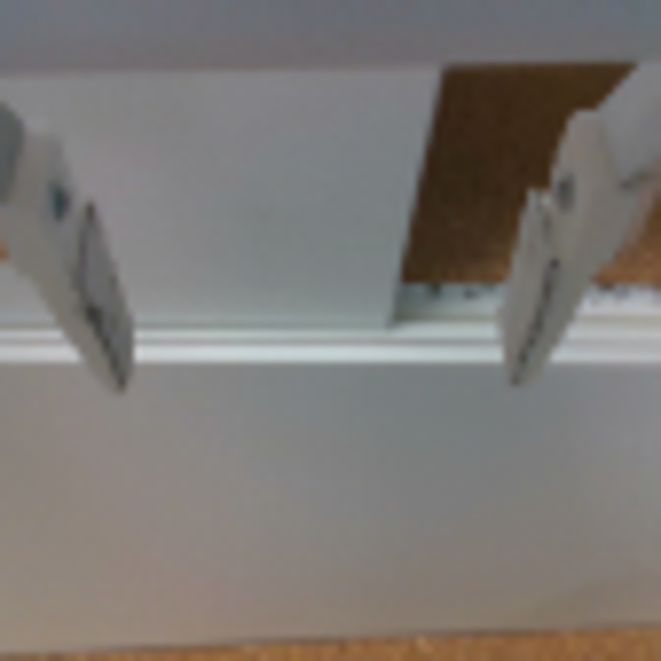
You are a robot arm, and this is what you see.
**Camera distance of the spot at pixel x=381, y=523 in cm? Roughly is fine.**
46 centimetres

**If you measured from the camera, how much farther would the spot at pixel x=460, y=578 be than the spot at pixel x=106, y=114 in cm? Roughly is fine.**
20 centimetres

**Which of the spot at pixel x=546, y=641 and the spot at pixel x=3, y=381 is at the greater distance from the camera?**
The spot at pixel x=546, y=641

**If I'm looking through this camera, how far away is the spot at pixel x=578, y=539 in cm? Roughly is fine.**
49 centimetres

